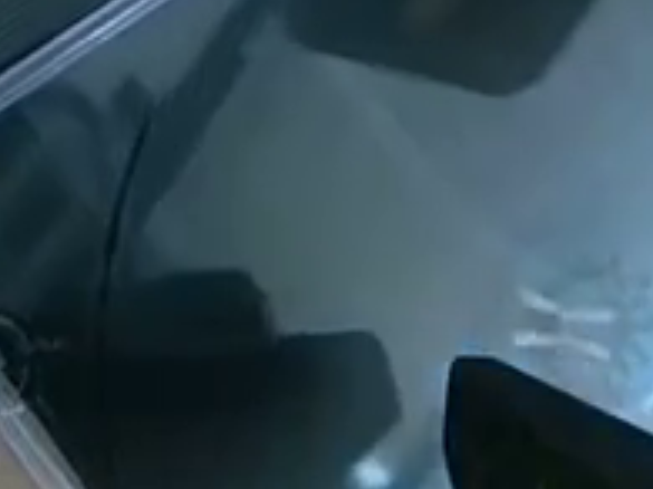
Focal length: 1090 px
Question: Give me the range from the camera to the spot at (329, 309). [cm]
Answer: approximately 11.4 cm

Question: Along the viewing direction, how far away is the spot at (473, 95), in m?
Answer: approximately 0.121 m

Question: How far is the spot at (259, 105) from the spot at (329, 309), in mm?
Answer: approximately 23 mm

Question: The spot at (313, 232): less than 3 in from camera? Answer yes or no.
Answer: no

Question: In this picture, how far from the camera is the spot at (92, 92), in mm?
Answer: approximately 96 mm

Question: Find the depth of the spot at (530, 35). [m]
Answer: approximately 0.124 m

